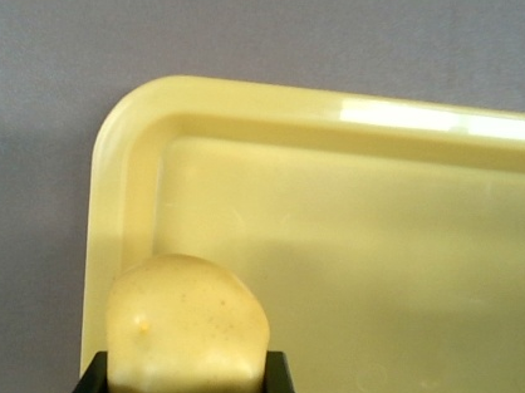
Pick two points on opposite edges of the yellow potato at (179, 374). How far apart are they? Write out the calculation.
Actual span ~ 4.4 cm
Endpoints: (107, 374), (264, 374)
Span in pixels = 264 - 107 = 157 px
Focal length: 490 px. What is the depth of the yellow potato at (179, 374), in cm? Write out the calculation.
Depth = focal length * actual span / span in pixels = 490 * 4.4 / 157 = 13.7 cm
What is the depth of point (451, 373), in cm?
23.9
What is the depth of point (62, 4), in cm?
21.7
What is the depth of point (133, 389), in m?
0.13
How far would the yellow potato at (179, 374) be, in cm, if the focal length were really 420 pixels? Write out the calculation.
Depth = focal length * actual span / span in pixels = 420 * 4.4 / 157 = 11.8 cm
